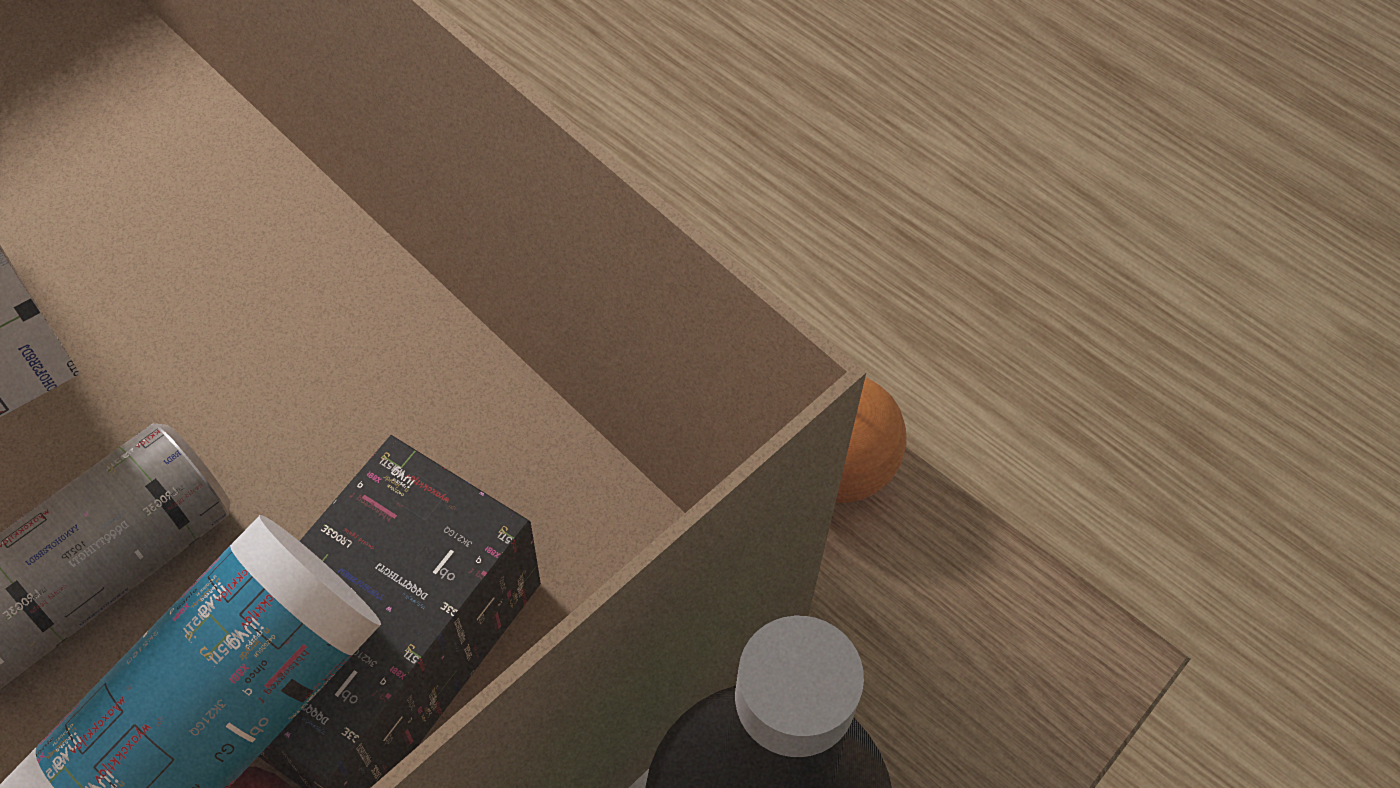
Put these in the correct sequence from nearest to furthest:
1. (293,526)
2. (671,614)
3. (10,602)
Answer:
(671,614)
(10,602)
(293,526)

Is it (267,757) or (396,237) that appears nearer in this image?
(267,757)

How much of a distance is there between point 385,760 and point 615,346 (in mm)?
195

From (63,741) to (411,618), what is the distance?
135 mm

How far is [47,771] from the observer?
53.7cm

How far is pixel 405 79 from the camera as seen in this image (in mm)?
636

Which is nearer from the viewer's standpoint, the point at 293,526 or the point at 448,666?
the point at 448,666

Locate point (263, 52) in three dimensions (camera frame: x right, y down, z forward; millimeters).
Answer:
(-215, -168, 756)

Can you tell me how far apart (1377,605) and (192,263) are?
140.7 centimetres

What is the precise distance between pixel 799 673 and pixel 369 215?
497mm

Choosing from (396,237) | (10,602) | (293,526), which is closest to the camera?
(10,602)

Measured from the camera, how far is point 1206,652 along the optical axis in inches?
65.96

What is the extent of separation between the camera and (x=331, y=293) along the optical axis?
77.1 centimetres

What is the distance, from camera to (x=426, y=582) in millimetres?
622

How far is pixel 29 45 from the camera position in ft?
2.775

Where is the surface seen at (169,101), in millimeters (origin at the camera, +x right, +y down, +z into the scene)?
(-286, -158, 829)

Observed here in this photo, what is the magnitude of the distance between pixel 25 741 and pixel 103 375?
0.593 feet

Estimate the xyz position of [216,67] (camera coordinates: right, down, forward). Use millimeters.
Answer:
(-263, -178, 836)

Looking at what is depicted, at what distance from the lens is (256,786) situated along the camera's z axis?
59.0cm

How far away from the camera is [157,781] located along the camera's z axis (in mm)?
537

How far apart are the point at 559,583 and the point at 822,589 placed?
0.394ft

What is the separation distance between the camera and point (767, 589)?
601 millimetres

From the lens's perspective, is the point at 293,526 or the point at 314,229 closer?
the point at 293,526
